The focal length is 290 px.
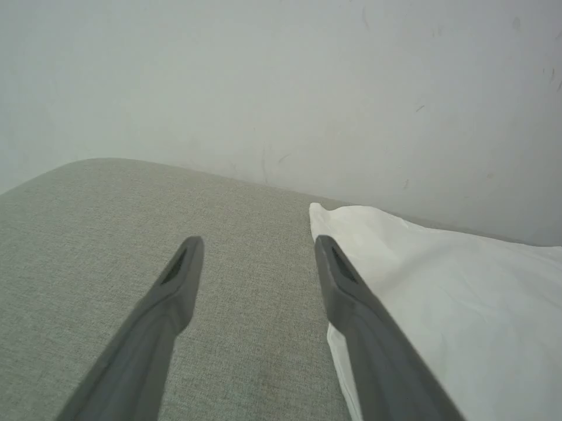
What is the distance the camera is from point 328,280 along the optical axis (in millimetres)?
84

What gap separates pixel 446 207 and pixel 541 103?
0.685 ft

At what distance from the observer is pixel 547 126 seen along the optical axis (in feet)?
1.43

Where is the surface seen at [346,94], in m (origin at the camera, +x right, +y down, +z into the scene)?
(0.104, -0.187, 0.460)

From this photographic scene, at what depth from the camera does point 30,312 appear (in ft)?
0.61

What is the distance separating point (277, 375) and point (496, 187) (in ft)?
1.70

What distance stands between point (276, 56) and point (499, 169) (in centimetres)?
41.5

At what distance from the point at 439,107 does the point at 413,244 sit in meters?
0.27

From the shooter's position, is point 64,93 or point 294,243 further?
point 64,93

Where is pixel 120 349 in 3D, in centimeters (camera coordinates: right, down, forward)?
(-3.4, 3.0, 6.0)

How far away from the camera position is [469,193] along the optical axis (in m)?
0.52

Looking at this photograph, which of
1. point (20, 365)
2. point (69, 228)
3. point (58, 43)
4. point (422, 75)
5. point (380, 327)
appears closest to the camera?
point (380, 327)

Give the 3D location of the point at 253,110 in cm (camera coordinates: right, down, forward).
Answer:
(-4.8, -17.6, 49.9)

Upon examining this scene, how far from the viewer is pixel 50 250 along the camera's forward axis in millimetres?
238

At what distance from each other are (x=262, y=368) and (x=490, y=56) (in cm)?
49.3

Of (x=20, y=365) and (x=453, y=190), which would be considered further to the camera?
(x=453, y=190)

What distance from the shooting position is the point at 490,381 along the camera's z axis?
0.602 feet

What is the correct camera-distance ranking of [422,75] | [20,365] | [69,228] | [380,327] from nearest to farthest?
[380,327] → [20,365] → [69,228] → [422,75]

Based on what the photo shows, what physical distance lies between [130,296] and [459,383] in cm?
22.8

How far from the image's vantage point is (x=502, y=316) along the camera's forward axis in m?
0.23

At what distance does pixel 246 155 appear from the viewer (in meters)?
0.55

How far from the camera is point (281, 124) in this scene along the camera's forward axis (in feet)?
1.66
